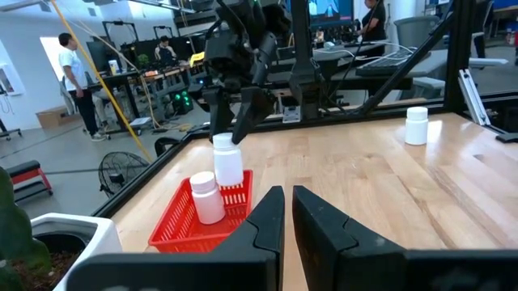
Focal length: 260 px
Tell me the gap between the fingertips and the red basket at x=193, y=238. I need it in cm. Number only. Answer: 20.1
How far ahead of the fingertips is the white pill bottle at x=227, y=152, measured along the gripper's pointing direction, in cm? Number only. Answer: 23.9
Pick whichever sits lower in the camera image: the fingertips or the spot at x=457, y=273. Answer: The spot at x=457, y=273
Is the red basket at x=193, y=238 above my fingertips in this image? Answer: No
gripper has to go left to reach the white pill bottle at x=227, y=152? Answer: Yes
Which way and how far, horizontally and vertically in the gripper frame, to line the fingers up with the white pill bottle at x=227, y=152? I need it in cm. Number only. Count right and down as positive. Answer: -5.7, 7.2
